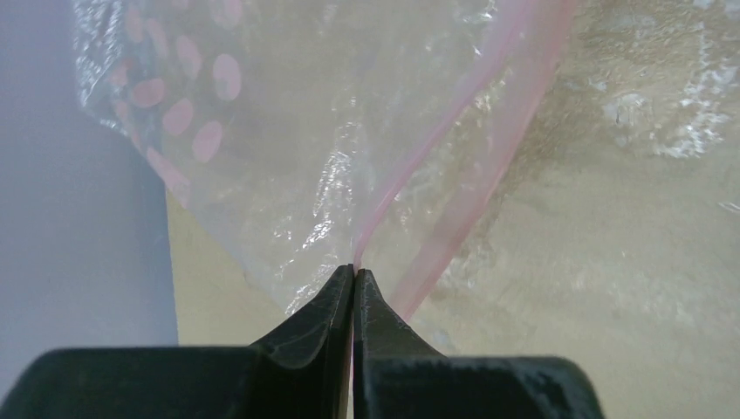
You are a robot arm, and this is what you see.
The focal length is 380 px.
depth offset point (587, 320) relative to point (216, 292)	-157 millimetres
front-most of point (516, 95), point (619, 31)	point (619, 31)
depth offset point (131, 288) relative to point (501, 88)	185 millimetres
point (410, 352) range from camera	73 millimetres
